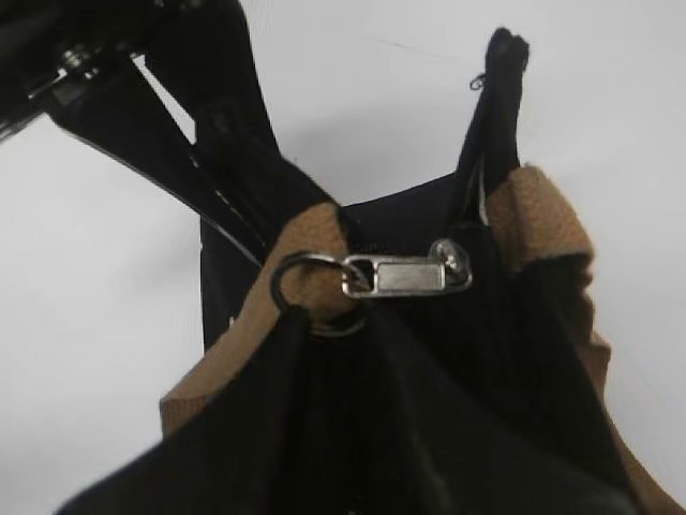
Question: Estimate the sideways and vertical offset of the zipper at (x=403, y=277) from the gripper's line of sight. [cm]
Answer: right: 1 and up: 2

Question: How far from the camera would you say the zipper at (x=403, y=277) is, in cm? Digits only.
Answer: 11

